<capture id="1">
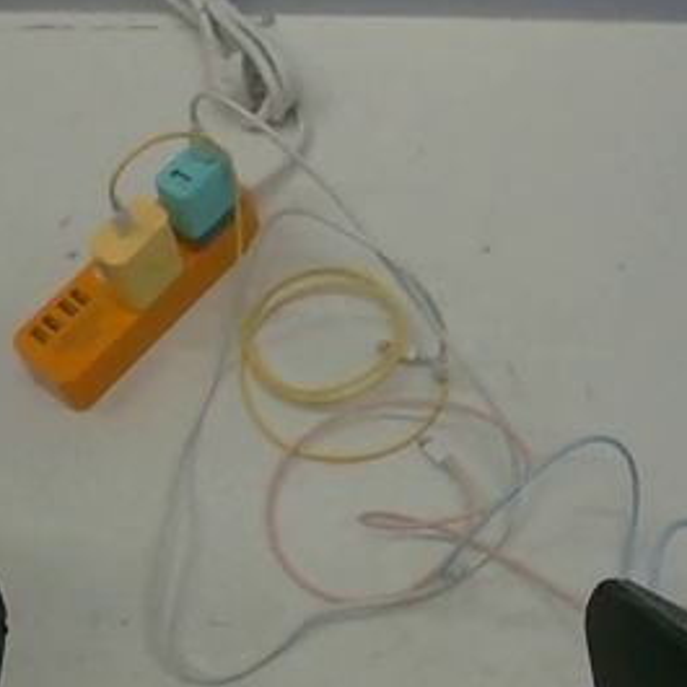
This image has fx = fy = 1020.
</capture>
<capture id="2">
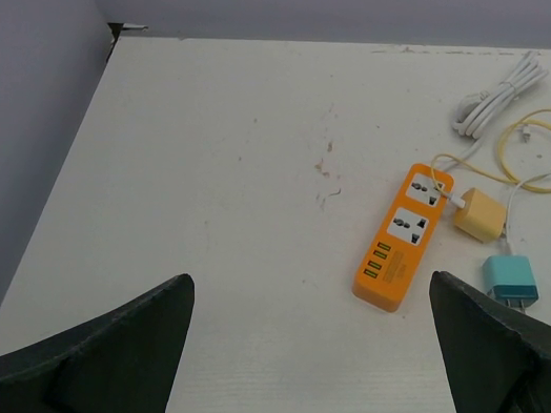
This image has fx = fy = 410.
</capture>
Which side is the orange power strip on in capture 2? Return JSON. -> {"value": "right"}
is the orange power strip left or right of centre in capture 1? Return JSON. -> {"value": "left"}
